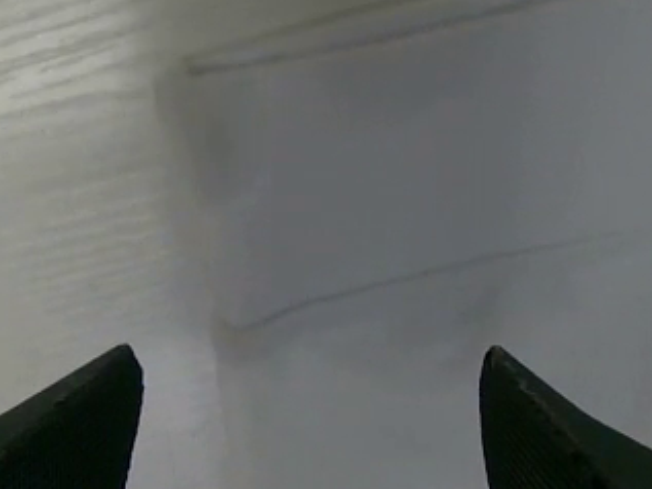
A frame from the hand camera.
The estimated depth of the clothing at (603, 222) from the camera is 22.2cm.
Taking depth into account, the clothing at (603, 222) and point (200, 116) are 11.3cm apart.
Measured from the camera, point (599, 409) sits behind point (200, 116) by 3.7cm.
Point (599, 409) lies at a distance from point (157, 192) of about 14.6cm.
